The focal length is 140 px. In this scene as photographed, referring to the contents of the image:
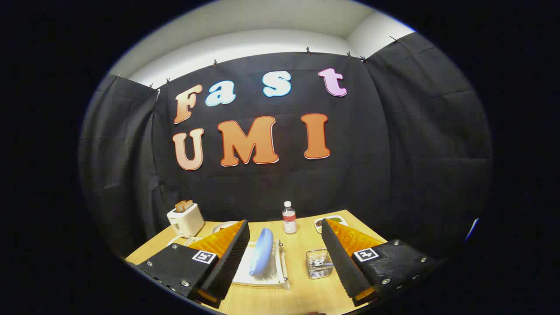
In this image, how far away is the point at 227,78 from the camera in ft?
2.485

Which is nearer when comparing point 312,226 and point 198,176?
point 312,226

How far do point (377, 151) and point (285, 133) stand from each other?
1.884 ft

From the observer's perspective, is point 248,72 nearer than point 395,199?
No

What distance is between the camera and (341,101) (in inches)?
30.83

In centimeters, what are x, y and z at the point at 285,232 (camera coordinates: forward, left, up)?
(59.0, -1.0, -36.6)

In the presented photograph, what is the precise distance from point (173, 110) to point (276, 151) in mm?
865

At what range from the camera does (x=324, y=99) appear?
2.564 ft

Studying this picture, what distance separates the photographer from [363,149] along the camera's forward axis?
773mm

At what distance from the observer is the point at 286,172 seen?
80.1 cm

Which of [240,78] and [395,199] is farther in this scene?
[240,78]

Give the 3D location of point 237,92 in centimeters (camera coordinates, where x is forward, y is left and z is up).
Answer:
(76.9, 29.3, 51.0)

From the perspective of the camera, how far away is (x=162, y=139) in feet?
2.469

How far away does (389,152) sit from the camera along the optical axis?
2.329 feet

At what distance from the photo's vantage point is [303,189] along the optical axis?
80.8 cm

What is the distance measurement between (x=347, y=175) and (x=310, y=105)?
532 millimetres

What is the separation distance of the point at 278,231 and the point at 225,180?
0.450 meters

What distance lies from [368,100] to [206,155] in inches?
43.34

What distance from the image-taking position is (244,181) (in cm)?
80.2

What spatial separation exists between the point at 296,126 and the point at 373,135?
0.477 metres

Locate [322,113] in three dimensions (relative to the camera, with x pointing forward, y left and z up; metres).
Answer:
(0.786, -0.229, 0.341)
